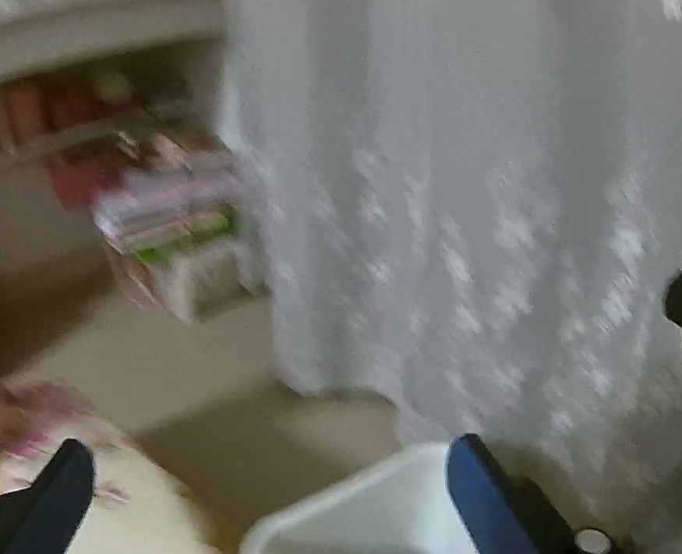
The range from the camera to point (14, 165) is 102.4 cm.
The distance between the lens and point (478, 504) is 9.4 cm.
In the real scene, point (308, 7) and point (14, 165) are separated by 95.5 cm, point to point.
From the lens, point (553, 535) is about 7.3 cm away.
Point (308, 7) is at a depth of 51.8 cm.
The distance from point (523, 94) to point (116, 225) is 82.1 cm.
